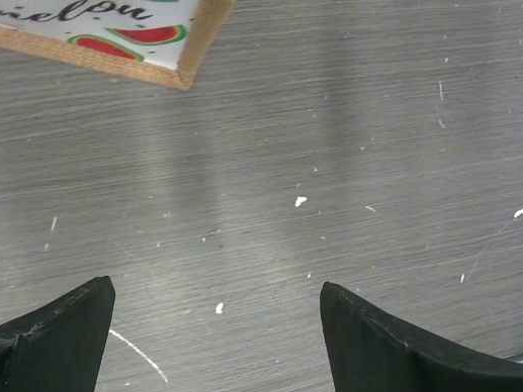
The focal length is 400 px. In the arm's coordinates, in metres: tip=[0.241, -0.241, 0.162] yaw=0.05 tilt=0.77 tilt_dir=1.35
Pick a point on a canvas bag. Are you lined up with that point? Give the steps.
Canvas bag: at (155, 40)
Spot straight below the gripper: (166, 237)
Error right in the picture ≈ -0.012 m
Error up in the picture ≈ 0.119 m
Picture right, in the arm's axes = (cos(yaw), sin(yaw)) = (cos(0.05), sin(0.05)) = (0.999, 0.050)
Picture up, in the arm's axes = (-sin(yaw), cos(yaw)) = (-0.050, 0.999)
Move = error right × picture right + error up × picture up = -0.012 × (0.999, 0.050) + 0.119 × (-0.050, 0.999) = (-0.018, 0.118) m
New position = tip + move = (0.241, -0.241) + (-0.018, 0.118) = (0.223, -0.123) m
Length of the move = √((-0.018)² + 0.118²) = 0.119 m
Lined up (within 0.02 m)? 0.119 ≥ 0.02, so no
